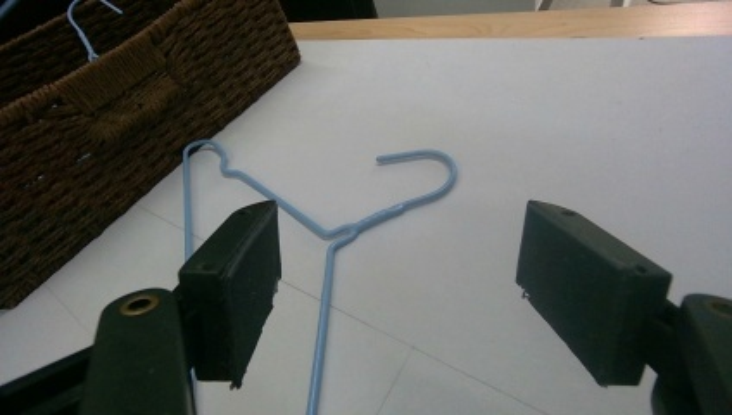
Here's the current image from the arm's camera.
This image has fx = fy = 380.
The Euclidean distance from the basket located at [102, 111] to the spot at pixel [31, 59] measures 25.7 centimeters.
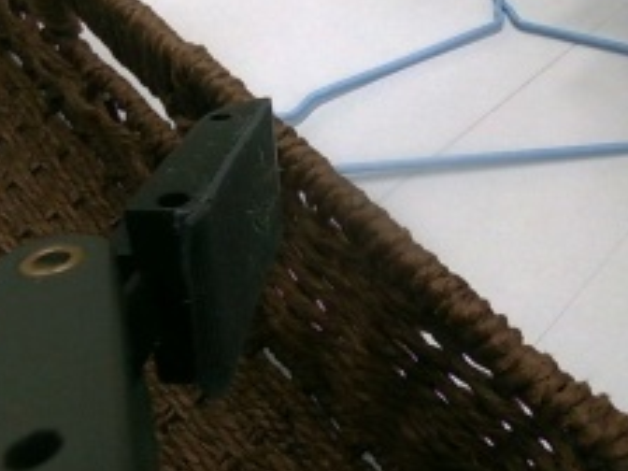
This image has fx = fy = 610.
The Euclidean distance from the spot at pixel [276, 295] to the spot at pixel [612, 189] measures 18.1 centimeters.
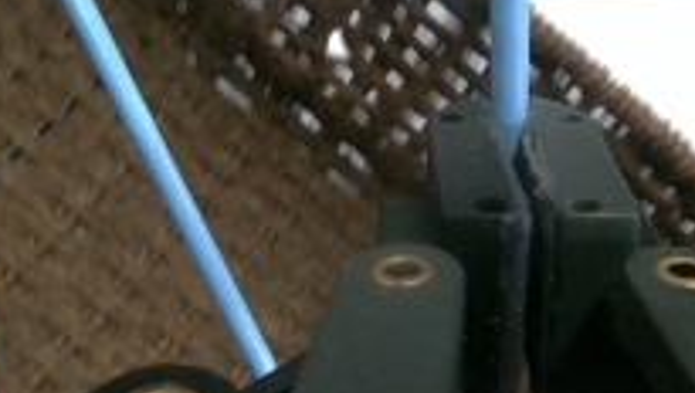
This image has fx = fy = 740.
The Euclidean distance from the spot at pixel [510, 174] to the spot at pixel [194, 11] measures 20.4 centimeters.
